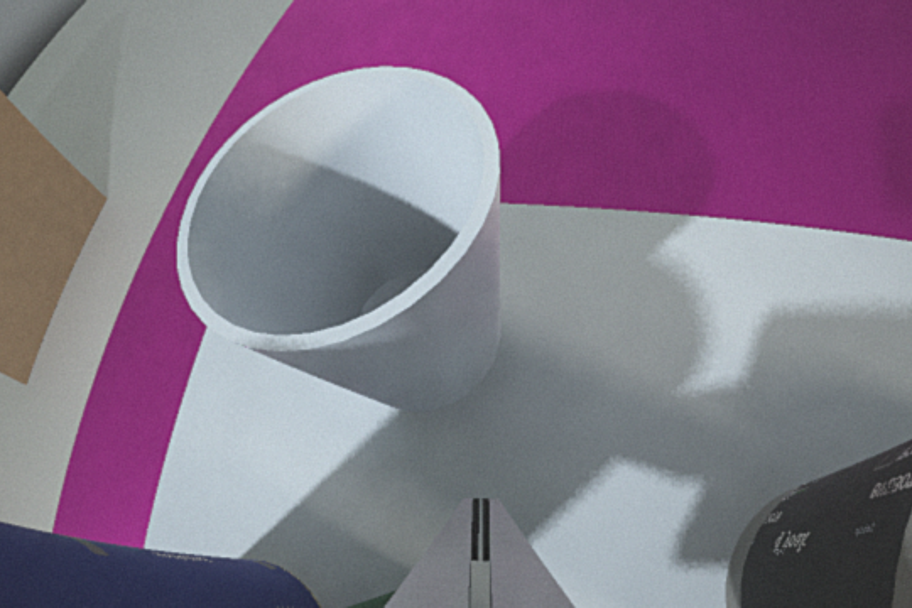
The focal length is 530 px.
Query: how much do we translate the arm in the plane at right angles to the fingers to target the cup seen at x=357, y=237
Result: 39 mm to the left, 56 mm up
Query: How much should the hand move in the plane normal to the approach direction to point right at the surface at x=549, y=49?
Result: 32 mm to the right, 137 mm up
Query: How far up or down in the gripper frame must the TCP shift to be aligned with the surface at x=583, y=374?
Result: 15 mm up
